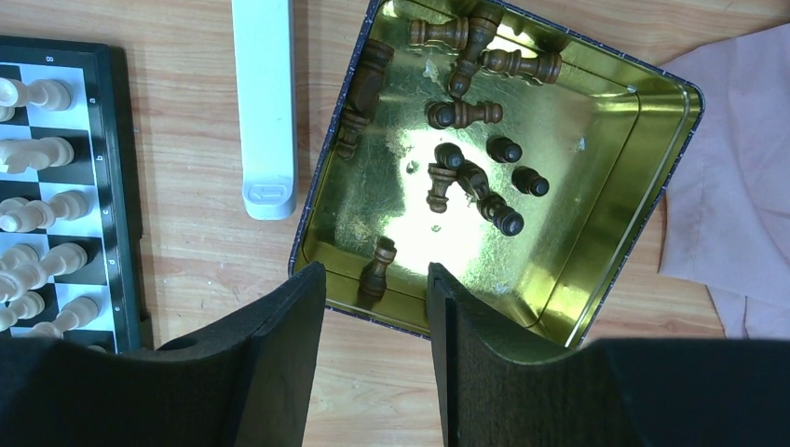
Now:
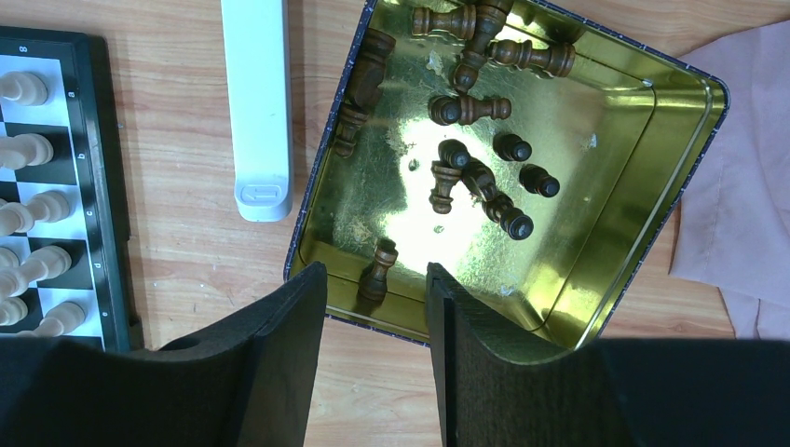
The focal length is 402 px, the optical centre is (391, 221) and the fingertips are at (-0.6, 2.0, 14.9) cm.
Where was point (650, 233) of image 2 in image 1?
[635, 230]
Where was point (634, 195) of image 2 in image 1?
[621, 195]
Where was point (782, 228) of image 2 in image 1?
[762, 226]
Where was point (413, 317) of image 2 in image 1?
[412, 312]
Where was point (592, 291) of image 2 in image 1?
[581, 289]
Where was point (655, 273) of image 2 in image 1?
[645, 271]
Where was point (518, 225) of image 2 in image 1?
[509, 221]
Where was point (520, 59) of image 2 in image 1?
[510, 67]
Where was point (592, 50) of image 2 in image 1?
[578, 59]
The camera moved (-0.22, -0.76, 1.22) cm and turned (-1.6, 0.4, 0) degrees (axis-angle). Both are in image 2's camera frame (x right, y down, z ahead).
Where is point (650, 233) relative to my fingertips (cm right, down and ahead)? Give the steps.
Same point in image 1: (635, 230)
Lens distortion: small
With the camera's turn undone = (635, 230) rotated by (1.6, -0.4, 0) degrees = (631, 219)
Disparity in x = 631 - 650 = -19 px
Pixels from centre = 631 - 391 = 240 px
Depth = (focal length * move right - pixels from centre * move ahead) / disparity = (402 * (-0.22) - 240 * 1.22) / (-19) = (-88.44 - 292.8) / (-19) = -381.24 / (-19) = 20.1 cm
Right of the camera = (x - centre x) * depth / focal length = (650 - 391) * 20.1 / 402 = 13.0 cm
Down from the camera = (y - centre y) * depth / focal length = (233 - 221) * 20.1 / 402 = 0.6 cm
Offset = (right, down, depth) - fingertips = (13.0, 0.6, 20.1) - (-0.6, 2.0, 14.9) = (13.6, -1.4, 5.2) cm
Between the fingers? no
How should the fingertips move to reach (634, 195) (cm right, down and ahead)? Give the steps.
Same point in image 1: (621, 195)
Lens distortion: small
With the camera's turn undone = (621, 195) rotated by (1.6, -0.4, 0) degrees = (618, 184)
Disparity in x = 618 - 634 = -16 px
Pixels from centre = 618 - 391 = 227 px
Depth = (focal length * move right - pixels from centre * move ahead) / disparity = (402 * (-0.22) - 227 * 1.22) / (-16) = (-88.44 - 276.94) / (-16) = -365.38 / (-16) = 22.8 cm
Right of the camera: about 14.0 cm
Down from the camera: about -1.5 cm
Offset = (right, down, depth) - fingertips = (14.0, -1.5, 22.8) - (-0.6, 2.0, 14.9) = (14.6, -3.5, 7.9) cm
Between the fingers? no
